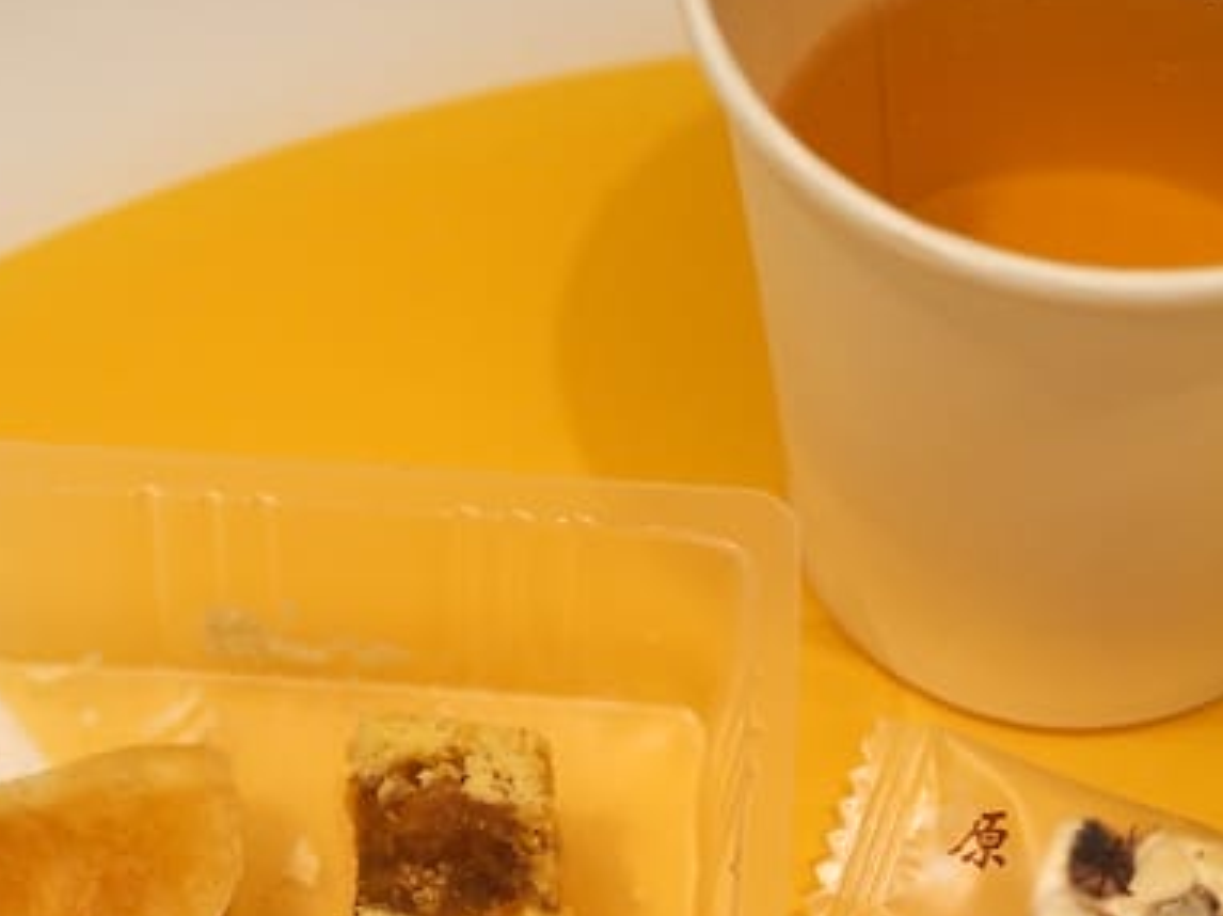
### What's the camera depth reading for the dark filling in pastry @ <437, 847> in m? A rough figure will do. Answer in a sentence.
Measured from the camera, the dark filling in pastry @ <437, 847> is 0.40 m away.

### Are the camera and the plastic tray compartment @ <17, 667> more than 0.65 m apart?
no

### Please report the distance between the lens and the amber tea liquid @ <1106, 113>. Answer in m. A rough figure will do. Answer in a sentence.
The amber tea liquid @ <1106, 113> lies at roughly 0.40 m from the camera.

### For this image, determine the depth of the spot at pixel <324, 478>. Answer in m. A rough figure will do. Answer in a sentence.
Judging by eye, the spot at pixel <324, 478> is 0.42 m from the camera.

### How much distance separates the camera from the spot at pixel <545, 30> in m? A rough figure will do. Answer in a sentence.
The distance from the camera to the spot at pixel <545, 30> comes out to 0.45 m.

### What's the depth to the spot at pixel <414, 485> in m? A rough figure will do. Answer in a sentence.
The distance from the camera to the spot at pixel <414, 485> comes out to 0.42 m.

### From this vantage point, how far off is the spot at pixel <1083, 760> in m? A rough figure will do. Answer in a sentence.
In this image, the depth of the spot at pixel <1083, 760> is roughly 0.41 m.

